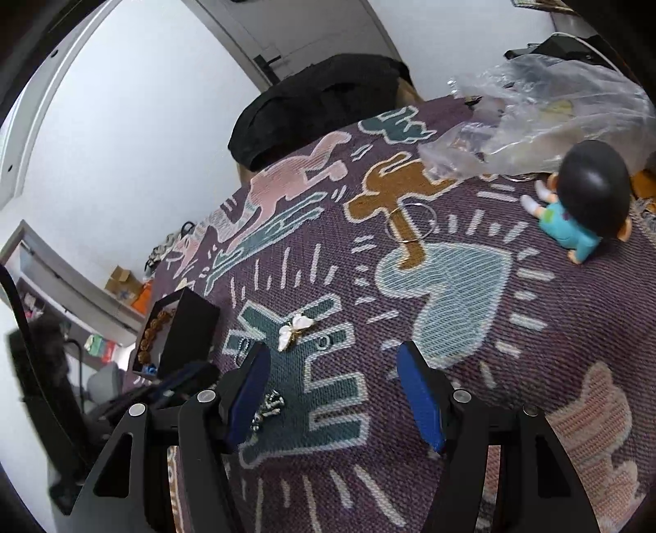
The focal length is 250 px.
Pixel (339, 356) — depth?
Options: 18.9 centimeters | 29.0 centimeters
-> 18.9 centimeters
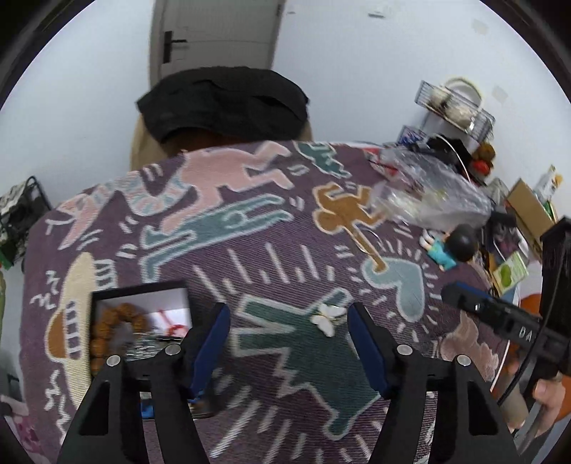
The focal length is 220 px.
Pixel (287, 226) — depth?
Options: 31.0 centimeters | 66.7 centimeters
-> 31.0 centimeters
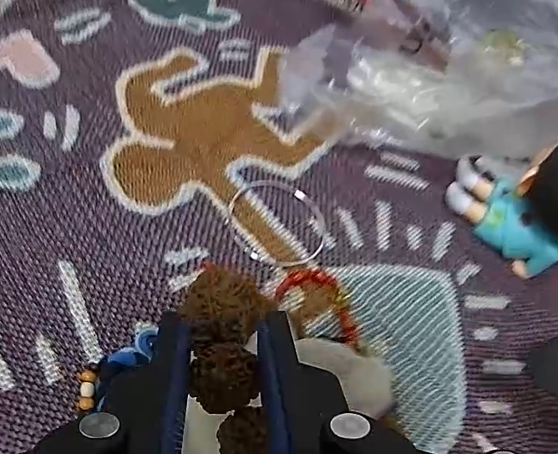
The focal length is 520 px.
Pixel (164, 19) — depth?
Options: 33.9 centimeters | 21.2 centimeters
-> 33.9 centimeters
